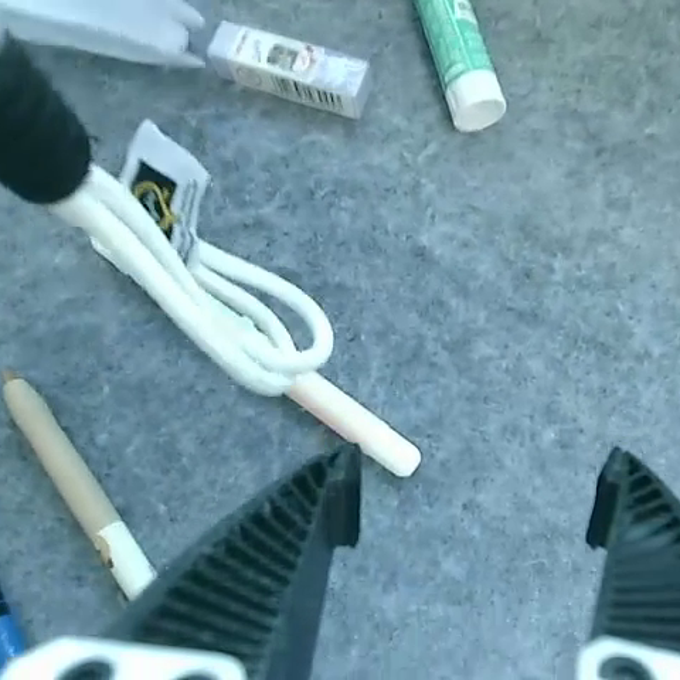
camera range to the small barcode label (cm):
23.4
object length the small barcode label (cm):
6.2
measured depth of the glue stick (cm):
23.0
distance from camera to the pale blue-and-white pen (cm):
20.8
